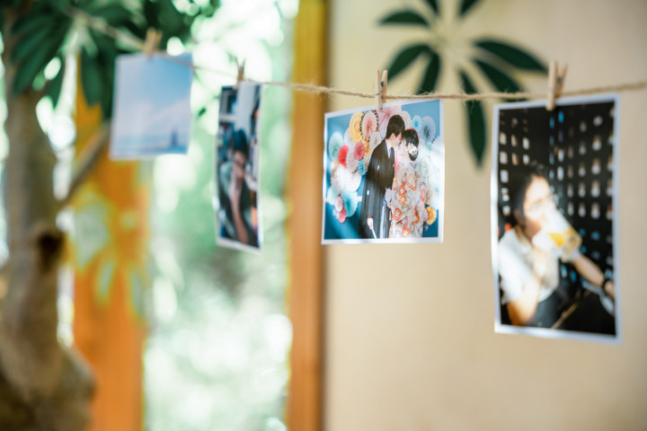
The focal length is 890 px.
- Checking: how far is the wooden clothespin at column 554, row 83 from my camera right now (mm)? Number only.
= 507
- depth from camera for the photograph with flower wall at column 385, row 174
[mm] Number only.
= 573
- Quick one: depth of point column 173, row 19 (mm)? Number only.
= 762
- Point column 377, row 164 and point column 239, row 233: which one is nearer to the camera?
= point column 377, row 164
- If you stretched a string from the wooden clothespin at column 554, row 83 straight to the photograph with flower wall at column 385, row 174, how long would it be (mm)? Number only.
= 123
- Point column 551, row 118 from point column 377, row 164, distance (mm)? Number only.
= 117
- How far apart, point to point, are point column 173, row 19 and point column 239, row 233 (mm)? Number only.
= 210
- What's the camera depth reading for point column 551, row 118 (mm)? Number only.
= 514
